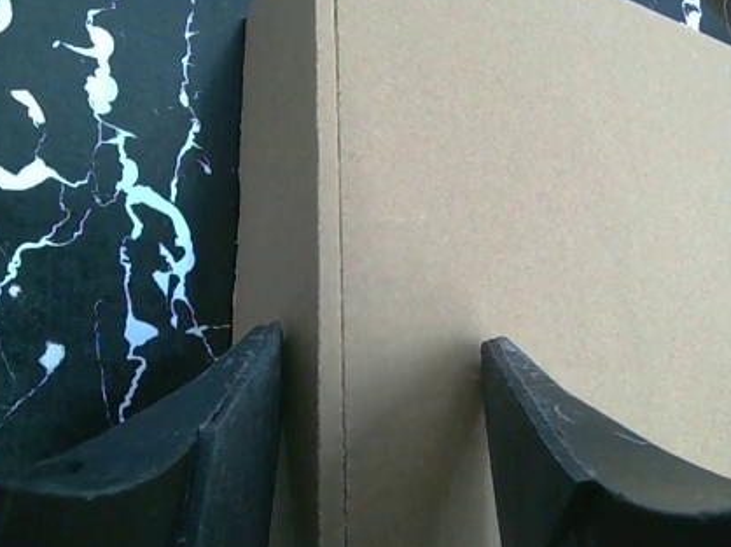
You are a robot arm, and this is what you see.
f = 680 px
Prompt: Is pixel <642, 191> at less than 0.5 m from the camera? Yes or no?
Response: Yes.

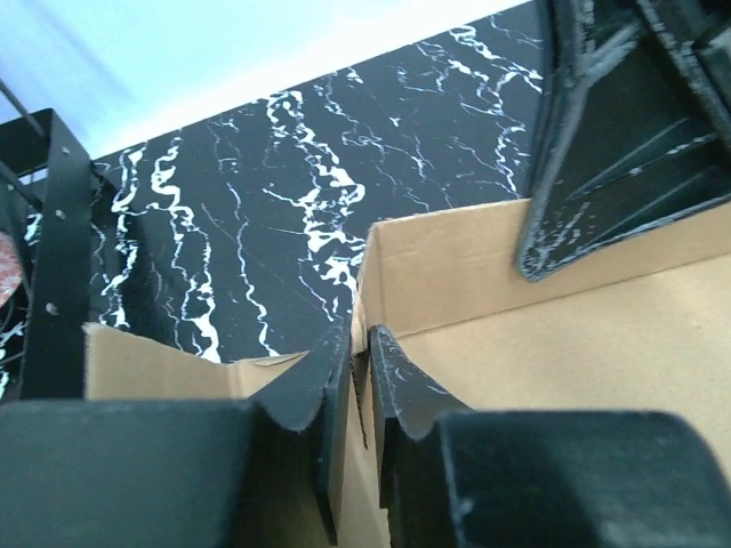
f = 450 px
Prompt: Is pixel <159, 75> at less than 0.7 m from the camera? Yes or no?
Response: Yes.

